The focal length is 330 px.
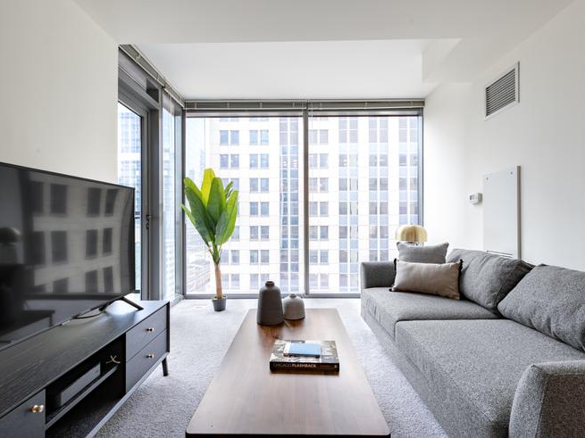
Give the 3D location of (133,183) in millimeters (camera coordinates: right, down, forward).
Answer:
(-1611, -362, 3308)

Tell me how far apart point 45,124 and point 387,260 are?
12.7 feet

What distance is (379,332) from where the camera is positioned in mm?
2522

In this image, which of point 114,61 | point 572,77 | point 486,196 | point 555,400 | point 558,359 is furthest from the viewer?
point 486,196

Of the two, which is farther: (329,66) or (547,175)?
(329,66)

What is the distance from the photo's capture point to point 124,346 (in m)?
1.71

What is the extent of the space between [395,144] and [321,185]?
1146mm

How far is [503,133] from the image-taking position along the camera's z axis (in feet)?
9.23

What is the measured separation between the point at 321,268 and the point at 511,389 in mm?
3220

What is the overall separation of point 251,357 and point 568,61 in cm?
269

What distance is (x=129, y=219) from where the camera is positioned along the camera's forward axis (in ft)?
7.32

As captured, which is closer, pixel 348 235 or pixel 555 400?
pixel 555 400

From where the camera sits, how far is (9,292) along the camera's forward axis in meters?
1.29

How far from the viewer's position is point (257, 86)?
12.7ft

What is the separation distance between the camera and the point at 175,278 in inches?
166

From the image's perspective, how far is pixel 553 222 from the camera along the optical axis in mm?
2282

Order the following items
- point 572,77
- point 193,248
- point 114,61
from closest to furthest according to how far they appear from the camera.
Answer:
point 572,77 → point 114,61 → point 193,248

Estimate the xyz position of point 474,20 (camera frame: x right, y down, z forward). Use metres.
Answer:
(1.27, -1.39, 2.29)

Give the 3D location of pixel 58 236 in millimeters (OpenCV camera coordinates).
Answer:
(-1116, 85, 1556)

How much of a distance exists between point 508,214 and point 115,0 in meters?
3.27

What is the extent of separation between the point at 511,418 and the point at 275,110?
3.93m

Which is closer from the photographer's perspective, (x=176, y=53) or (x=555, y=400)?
(x=555, y=400)

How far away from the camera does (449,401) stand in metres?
1.38
